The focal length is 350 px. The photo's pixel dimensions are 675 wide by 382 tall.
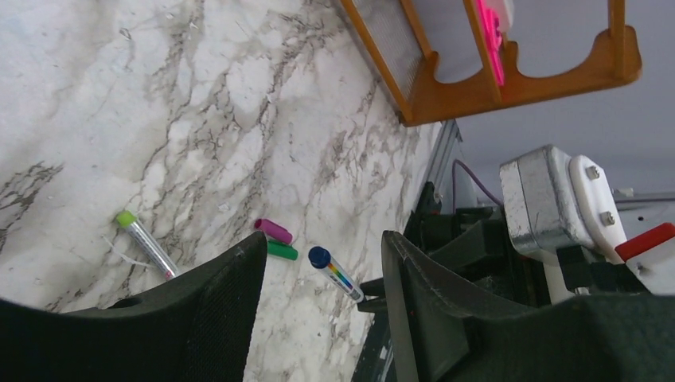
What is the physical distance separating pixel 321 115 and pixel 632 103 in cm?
60.1

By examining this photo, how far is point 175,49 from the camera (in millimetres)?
268

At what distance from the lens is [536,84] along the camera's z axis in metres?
0.464

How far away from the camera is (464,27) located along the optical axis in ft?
2.020

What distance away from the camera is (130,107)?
0.785 feet

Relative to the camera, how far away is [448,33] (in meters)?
0.629

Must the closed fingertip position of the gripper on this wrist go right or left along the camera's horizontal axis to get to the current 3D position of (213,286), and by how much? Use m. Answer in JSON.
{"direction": "left", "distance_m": 0.024}

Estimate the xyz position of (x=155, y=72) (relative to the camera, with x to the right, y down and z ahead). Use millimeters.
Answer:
(-138, -92, 255)

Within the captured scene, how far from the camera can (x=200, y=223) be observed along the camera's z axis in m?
0.277

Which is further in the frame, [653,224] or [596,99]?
[596,99]

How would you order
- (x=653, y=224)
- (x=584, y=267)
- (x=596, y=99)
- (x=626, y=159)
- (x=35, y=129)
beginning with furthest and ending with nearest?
(x=626, y=159)
(x=596, y=99)
(x=653, y=224)
(x=35, y=129)
(x=584, y=267)

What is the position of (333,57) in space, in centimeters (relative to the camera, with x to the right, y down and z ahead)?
(-0.9, -17.5, 43.8)

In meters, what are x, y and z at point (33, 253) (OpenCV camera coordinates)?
(-0.174, 0.033, 0.193)

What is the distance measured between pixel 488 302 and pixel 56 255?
23.7 cm

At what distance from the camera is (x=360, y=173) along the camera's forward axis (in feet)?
1.550

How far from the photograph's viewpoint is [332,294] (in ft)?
1.334

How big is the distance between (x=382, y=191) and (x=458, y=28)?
13.69 inches

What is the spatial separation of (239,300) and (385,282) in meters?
0.060

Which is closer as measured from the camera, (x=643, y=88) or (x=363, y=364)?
(x=363, y=364)

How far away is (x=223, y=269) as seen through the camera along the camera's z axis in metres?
0.097

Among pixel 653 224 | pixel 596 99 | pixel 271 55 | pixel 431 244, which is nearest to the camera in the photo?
pixel 271 55

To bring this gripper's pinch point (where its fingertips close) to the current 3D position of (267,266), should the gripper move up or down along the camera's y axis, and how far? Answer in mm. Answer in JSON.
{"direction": "down", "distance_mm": 49}

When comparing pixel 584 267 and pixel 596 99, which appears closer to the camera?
pixel 584 267

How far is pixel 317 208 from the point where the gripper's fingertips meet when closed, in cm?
24.7

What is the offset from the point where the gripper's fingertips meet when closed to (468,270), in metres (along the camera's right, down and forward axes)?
(0.082, 0.025, 0.051)

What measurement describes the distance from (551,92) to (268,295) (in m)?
0.431
